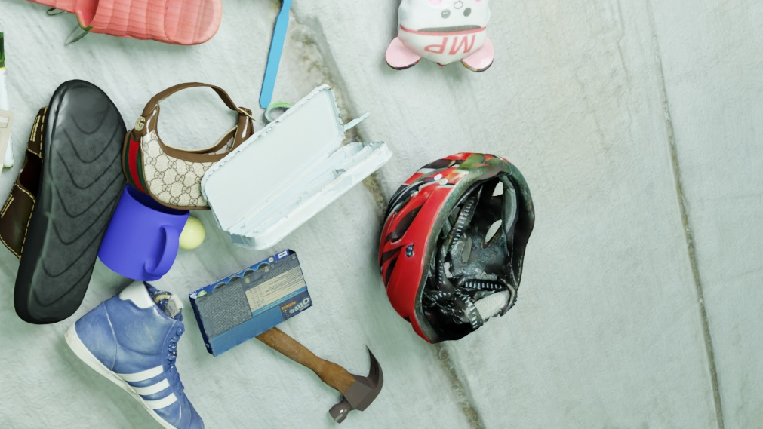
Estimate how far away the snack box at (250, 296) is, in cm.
88.6
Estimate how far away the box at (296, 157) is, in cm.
79.0
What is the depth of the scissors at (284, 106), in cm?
87.4
